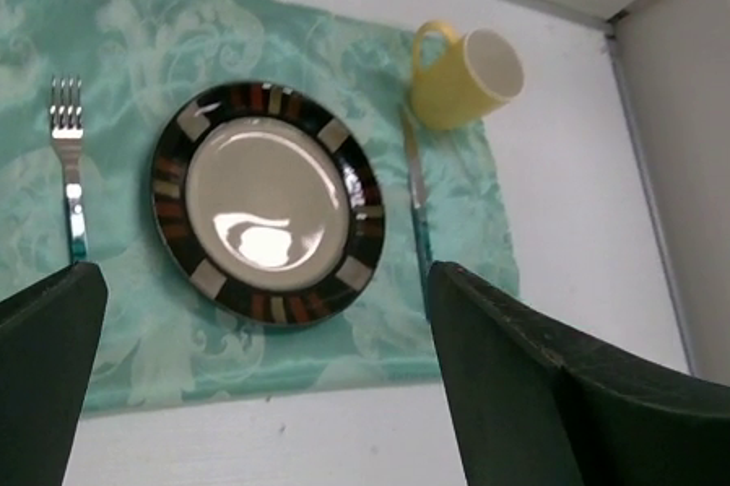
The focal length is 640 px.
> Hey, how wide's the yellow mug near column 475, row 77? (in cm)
11.1
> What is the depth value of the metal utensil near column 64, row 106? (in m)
0.511
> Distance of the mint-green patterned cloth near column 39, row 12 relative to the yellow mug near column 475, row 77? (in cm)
39.5
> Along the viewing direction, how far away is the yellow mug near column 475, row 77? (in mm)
604
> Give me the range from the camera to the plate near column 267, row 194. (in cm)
57.2
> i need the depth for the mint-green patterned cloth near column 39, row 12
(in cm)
52.6
